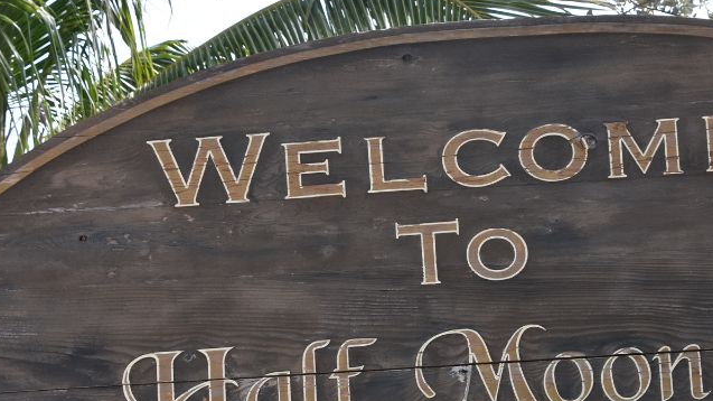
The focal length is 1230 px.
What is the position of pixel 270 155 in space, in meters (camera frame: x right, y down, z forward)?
(-0.17, -0.09, 2.53)

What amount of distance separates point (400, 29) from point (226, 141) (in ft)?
1.40

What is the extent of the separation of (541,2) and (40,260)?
124 inches

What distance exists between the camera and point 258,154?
2.53 meters

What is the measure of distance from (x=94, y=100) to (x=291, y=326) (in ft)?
9.64

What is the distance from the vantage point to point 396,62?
2.55 metres

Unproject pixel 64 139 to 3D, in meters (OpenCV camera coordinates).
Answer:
(-0.59, -0.12, 2.58)

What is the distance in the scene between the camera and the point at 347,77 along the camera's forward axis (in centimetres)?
255

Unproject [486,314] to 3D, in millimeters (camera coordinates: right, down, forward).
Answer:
(258, 226, 2429)

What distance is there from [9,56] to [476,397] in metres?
3.59

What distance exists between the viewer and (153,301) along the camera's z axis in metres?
2.49

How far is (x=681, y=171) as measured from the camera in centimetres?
243

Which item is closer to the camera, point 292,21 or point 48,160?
point 48,160

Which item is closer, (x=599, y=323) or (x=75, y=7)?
(x=599, y=323)

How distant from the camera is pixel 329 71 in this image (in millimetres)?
2554

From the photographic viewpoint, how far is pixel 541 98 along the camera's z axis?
2.49 meters

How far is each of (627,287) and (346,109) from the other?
0.67 metres

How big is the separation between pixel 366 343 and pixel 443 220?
11.4 inches

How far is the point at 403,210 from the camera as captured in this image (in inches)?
97.3

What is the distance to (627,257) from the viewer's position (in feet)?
7.91

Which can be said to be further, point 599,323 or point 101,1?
point 101,1
